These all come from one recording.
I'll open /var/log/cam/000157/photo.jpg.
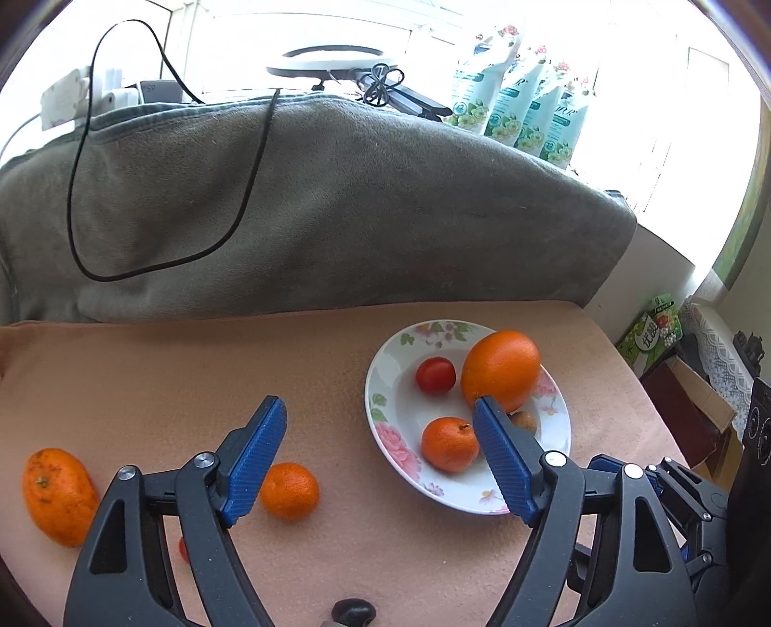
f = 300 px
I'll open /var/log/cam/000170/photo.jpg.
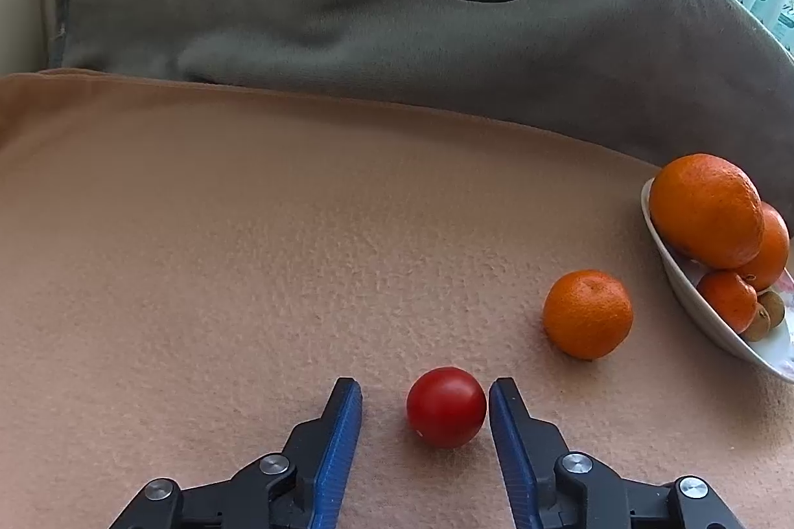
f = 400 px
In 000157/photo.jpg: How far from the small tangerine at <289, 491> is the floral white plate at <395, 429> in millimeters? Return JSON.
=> {"result_mm": 83}
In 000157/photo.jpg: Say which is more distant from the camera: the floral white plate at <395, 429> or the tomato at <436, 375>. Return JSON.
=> {"result": "tomato"}
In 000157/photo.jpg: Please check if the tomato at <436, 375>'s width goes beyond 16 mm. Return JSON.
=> {"result": true}
